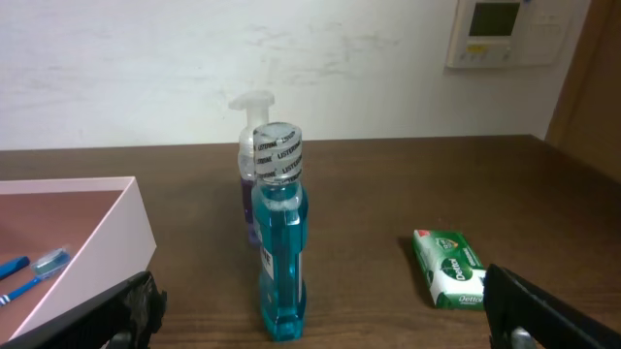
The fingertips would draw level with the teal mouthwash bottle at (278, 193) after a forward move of 4.3 in.
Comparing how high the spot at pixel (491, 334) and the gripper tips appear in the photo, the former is lower.
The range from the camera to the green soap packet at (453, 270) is 11.4 in.
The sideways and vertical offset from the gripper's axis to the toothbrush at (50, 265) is 10.3 in left and 5.7 in down.
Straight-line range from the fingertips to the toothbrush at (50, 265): 13.6 in.
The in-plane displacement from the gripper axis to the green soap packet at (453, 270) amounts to 5.3 in right and 5.1 in down.
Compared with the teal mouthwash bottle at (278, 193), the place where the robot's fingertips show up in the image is lower.
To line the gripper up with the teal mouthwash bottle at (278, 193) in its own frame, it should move 0.8 in left and 1.0 in down.
